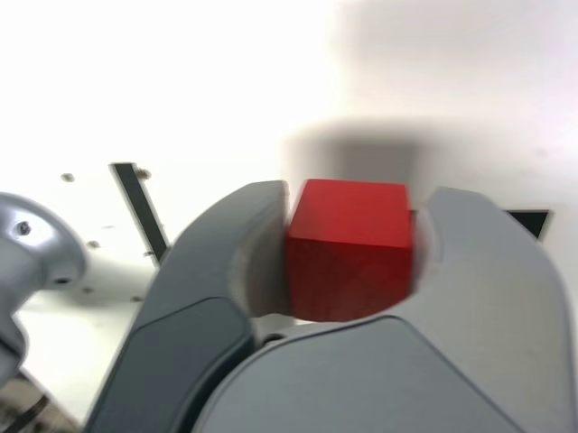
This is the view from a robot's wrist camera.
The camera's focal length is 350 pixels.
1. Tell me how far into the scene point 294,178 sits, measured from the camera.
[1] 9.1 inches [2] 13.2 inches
[1]
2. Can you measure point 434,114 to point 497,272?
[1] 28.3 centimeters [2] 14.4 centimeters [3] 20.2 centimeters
[2]
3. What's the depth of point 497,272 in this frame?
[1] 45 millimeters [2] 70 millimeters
[2]
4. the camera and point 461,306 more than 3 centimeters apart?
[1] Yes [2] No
[1]
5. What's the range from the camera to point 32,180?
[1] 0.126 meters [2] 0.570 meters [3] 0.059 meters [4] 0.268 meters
[4]
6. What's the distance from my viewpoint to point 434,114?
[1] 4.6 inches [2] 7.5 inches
[2]
